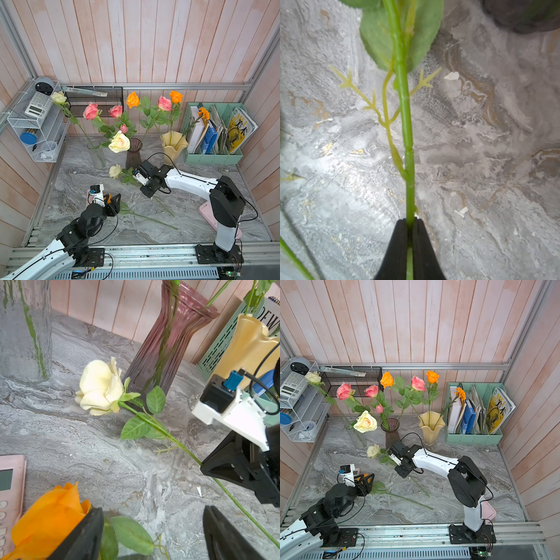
sensor-to-orange rose at 49,524 distance:
13.3 cm
end effector lateral offset to the orange rose at 49,524:
8.9 cm to the left
Up/down to aim the fingers at the orange rose at 49,524 (camera frame):
down
